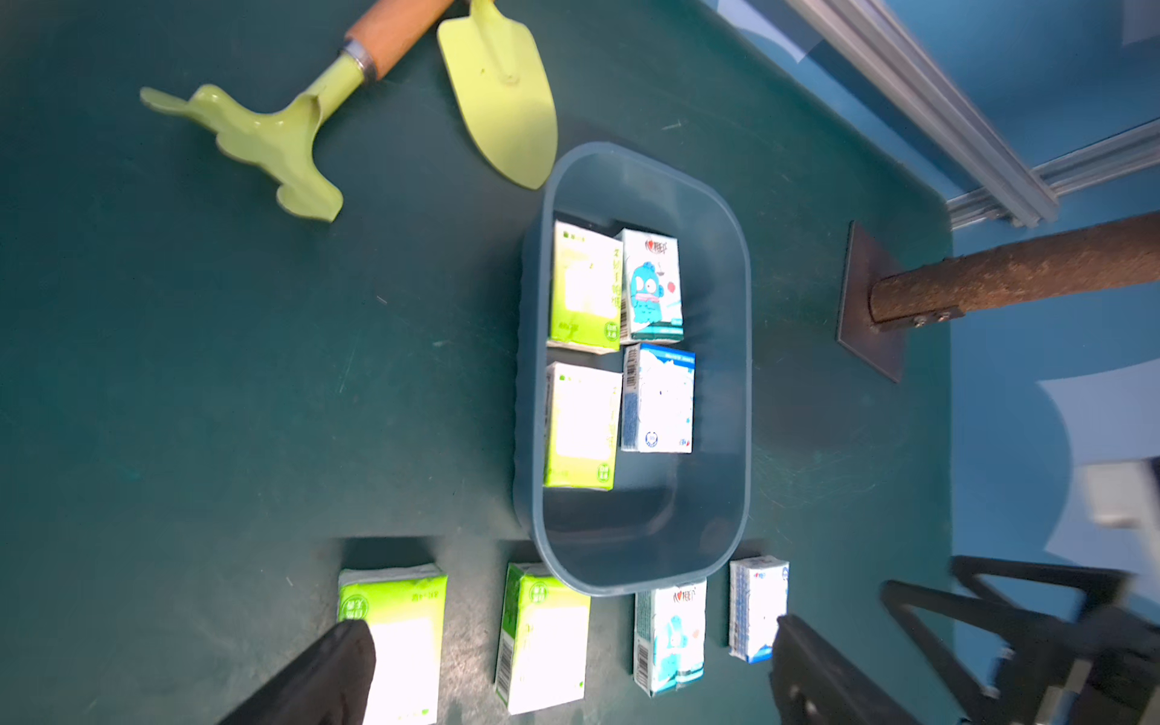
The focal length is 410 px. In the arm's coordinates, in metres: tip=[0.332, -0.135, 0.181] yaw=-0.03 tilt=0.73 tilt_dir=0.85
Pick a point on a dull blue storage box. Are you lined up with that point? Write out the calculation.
Dull blue storage box: at (650, 534)
Spot straight below the gripper: (435, 496)
Error right in the picture: about 0.150 m
Error up in the picture: about -0.040 m
Picture right, in the arm's axes = (cos(yaw), sin(yaw)) = (cos(-0.03), sin(-0.03)) = (1.000, -0.030)
Picture up, in the arm's axes = (-sin(yaw), cos(yaw)) = (0.030, 1.000)
Move = error right * picture right + error up * picture up = 0.150 * (1.000, -0.030) + (-0.040) * (0.030, 1.000) = (0.149, -0.044) m
Target = tip + move = (0.332, -0.135) + (0.149, -0.044) = (0.481, -0.179) m
Distance to move = sqrt(0.149^2 + (-0.044)^2) = 0.155 m
Lined up (within 0.02 m)? 0.155 >= 0.02, so no
